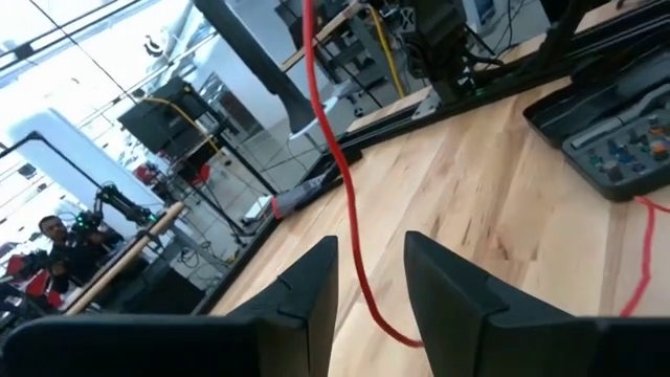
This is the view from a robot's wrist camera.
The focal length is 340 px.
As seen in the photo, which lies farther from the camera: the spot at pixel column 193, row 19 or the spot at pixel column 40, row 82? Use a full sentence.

Between the spot at pixel column 40, row 82 and the spot at pixel column 193, row 19, the one that lies farther from the camera is the spot at pixel column 193, row 19.

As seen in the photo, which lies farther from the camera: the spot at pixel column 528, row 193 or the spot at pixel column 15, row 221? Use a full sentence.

Between the spot at pixel column 15, row 221 and the spot at pixel column 528, row 193, the one that lies farther from the camera is the spot at pixel column 15, row 221.

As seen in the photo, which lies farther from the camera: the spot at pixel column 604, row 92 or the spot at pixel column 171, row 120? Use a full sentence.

Between the spot at pixel column 171, row 120 and the spot at pixel column 604, row 92, the one that lies farther from the camera is the spot at pixel column 171, row 120.

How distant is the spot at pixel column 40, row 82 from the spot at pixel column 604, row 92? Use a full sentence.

A straight line from the spot at pixel column 604, row 92 to the spot at pixel column 40, row 82 would be 4.07 m long.

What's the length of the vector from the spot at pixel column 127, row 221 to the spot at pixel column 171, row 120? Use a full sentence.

distance from the spot at pixel column 127, row 221 to the spot at pixel column 171, row 120 is roughly 0.95 m

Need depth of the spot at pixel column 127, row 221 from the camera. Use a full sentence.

In camera coordinates, the spot at pixel column 127, row 221 has a depth of 2.89 m.

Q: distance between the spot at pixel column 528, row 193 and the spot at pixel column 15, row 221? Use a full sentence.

The estimated distance from the spot at pixel column 15, row 221 to the spot at pixel column 528, row 193 is 3.59 m.

